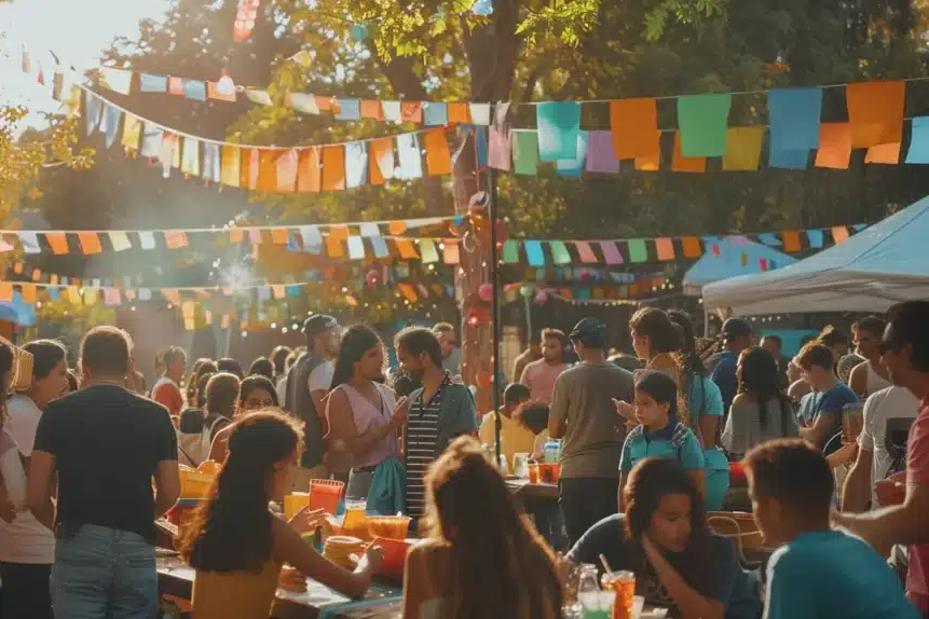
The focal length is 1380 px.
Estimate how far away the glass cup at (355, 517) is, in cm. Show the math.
Endpoints: (355, 500), (355, 536)
Actual span: about 15.4 cm
Span in the image = 536 - 500 = 36 px
Distance from the camera = focal length * actual span / span in the image = 1380 * 15.4 / 36 = 590.3 cm
